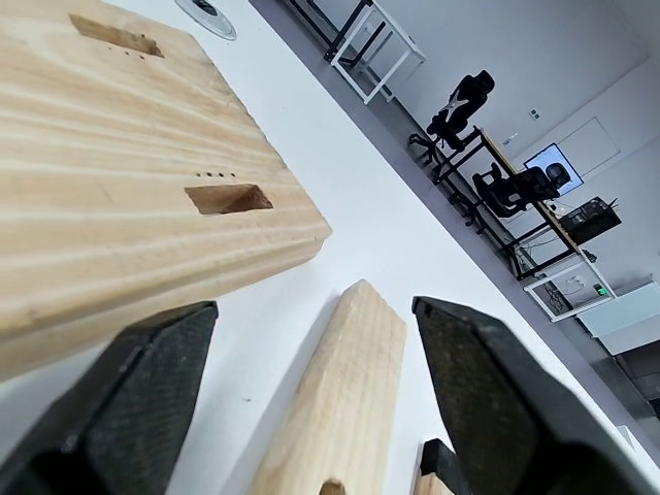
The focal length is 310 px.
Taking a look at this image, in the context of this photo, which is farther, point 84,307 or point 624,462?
point 84,307

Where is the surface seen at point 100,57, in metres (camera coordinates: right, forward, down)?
(-0.095, 0.130, -0.090)

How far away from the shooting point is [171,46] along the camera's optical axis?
177 mm

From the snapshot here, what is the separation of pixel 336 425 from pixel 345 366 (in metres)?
0.026

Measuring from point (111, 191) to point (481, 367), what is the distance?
11.4cm

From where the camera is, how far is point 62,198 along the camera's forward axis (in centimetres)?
8.7

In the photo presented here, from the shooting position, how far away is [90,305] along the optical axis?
80mm

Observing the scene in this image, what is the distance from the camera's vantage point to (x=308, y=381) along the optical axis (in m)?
0.133

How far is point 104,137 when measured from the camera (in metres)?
0.109

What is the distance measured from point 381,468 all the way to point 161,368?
95 millimetres

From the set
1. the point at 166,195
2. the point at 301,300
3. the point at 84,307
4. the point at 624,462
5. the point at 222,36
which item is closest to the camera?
the point at 624,462

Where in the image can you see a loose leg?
[340, 391]

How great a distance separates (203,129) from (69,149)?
68 millimetres

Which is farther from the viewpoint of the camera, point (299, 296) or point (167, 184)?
point (299, 296)

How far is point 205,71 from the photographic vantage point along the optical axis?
7.39 inches

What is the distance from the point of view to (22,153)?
8.6 cm

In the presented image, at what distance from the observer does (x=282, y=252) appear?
15.0 cm

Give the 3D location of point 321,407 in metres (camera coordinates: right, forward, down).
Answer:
(-0.002, 0.118, 0.052)
